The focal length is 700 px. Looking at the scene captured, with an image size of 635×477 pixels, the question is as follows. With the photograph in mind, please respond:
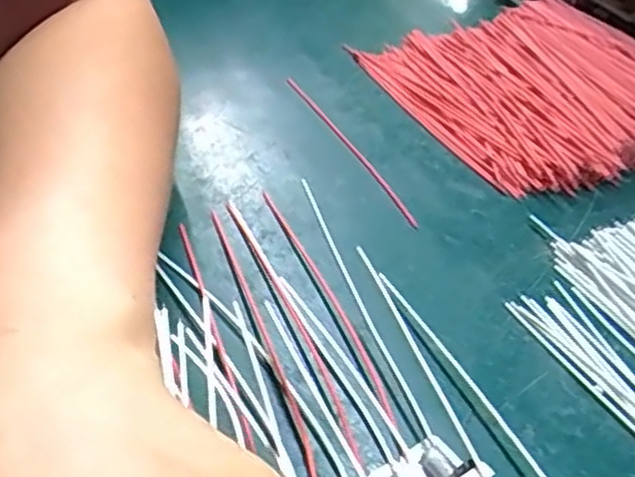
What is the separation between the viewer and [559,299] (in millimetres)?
254

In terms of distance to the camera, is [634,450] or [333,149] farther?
[333,149]

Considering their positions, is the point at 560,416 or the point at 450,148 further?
the point at 450,148

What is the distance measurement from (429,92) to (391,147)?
5.4cm

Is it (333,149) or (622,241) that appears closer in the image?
(622,241)

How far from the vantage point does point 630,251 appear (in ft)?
0.856

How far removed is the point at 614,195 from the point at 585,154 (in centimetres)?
2.3

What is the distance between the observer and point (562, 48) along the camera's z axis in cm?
37.2

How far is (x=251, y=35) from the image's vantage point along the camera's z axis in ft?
1.387

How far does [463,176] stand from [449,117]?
0.050 m

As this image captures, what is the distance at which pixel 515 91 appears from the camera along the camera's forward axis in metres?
0.350

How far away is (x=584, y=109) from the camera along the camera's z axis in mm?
330

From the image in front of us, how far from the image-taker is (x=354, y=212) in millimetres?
299

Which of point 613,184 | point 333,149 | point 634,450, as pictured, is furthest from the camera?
point 333,149

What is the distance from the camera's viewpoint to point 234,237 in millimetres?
285

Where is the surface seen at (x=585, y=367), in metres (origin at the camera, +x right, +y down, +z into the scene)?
(0.090, 0.043, 0.229)

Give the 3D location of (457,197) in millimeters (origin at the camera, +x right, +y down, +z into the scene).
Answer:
(62, -18, 305)

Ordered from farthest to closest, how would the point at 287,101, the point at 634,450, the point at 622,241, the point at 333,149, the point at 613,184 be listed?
the point at 287,101, the point at 333,149, the point at 613,184, the point at 622,241, the point at 634,450

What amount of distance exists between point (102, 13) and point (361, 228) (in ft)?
0.428

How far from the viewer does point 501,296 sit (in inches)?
10.05

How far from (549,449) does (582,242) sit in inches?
3.91

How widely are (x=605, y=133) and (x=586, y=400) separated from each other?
0.490ft

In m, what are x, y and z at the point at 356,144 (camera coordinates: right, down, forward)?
(0.019, -0.046, 0.341)
